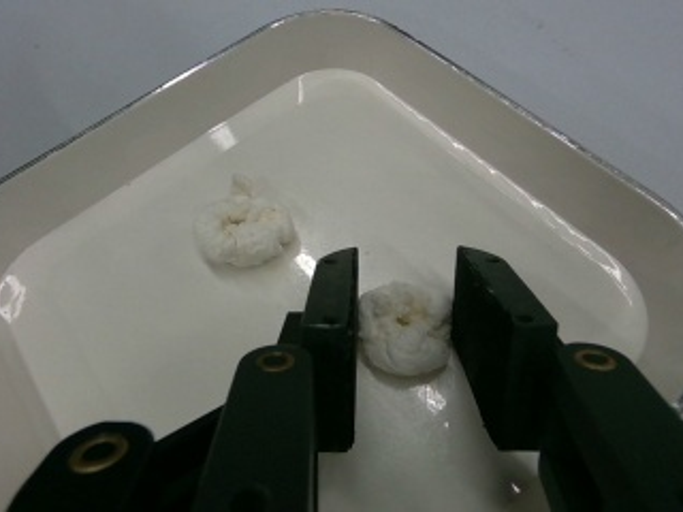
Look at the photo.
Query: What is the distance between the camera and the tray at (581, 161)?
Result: The tray at (581, 161) sits about 11.1 cm away.
